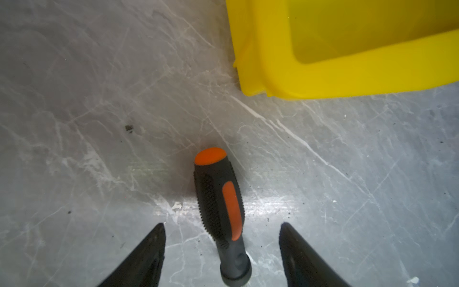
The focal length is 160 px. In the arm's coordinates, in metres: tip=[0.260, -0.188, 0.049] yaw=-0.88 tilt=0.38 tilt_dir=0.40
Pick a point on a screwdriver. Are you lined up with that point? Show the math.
Screwdriver: at (215, 182)
Spot straight below the gripper: (221, 217)
Gap right in the image ≈ -0.003 m
Gap up in the image ≈ 0.023 m
Image right, in the arm's axes = (cos(yaw), sin(yaw)) = (cos(-0.88), sin(-0.88)) = (0.637, -0.771)
Image up, in the arm's axes = (-sin(yaw), cos(yaw)) = (0.771, 0.637)
Move = gap right · image right + gap up · image up = -0.003 · (0.637, -0.771) + 0.023 · (0.771, 0.637) = (0.016, 0.017) m
Target = tip + move = (0.260, -0.188) + (0.016, 0.017) = (0.276, -0.171) m
Length of the move = √(0.016² + 0.017²) = 0.023 m
Lined up (within 0.02 m)? 0.023 ≥ 0.02, so no
